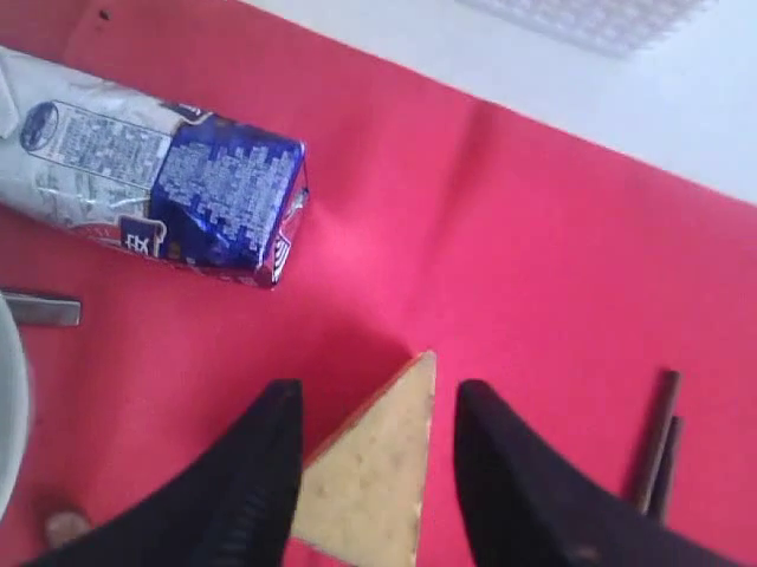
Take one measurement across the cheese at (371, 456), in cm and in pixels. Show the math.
Physical size ≈ 3.3 cm
Endpoints: (318, 450), (427, 463)
Size in pixels = √((427 − 318)² + (463 − 450)²) = 110 px
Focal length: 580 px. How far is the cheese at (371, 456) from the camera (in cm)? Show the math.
Depth = focal length × physical size ÷ size in pixels = 580 × 3.3 ÷ 110 = 17.4 cm
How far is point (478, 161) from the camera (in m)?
0.227
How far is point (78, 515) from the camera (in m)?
0.192
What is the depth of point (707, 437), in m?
0.215
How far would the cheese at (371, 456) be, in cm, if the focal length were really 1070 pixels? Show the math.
Depth = focal length × physical size ÷ size in pixels = 1070 × 3.3 ÷ 110 = 32.1 cm
